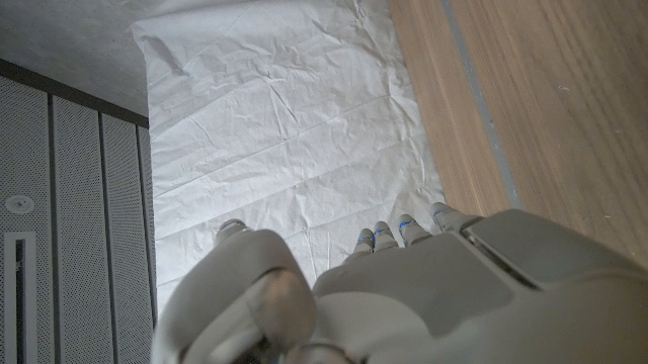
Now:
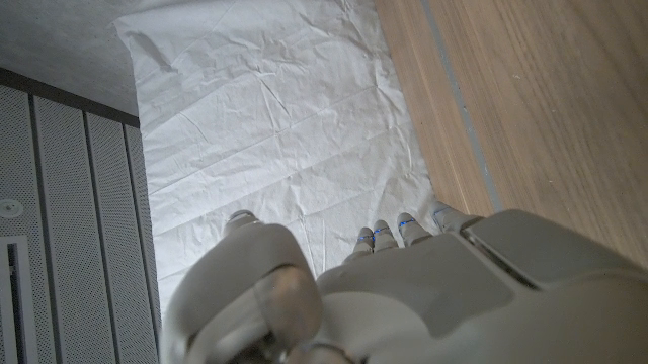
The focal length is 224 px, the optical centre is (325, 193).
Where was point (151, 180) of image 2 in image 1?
[156, 183]
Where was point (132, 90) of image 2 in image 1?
[145, 93]
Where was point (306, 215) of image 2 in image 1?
[310, 227]
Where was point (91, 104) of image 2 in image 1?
[107, 105]
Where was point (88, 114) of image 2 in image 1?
[103, 115]
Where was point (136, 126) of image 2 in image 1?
[147, 128]
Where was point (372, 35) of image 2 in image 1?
[386, 43]
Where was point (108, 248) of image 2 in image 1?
[114, 247]
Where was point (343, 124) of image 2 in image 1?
[353, 134]
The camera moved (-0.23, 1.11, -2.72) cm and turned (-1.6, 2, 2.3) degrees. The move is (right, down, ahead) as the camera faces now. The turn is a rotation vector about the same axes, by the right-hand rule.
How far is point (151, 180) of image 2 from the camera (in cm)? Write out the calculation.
Match in image 1: (156, 183)
Lens distortion: small
Without the rotation = (156, 183) rotated by (1.6, -2, -2.3) degrees = (143, 184)
Shift in x = 143 - 151 = -8 px, too small to triangulate
Depth ≈ 72.8 cm
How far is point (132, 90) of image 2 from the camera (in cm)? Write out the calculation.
Match in image 1: (145, 93)
Lens distortion: small, but non-square pixels can throw off triangulation
Depth ≈ 127.7 cm
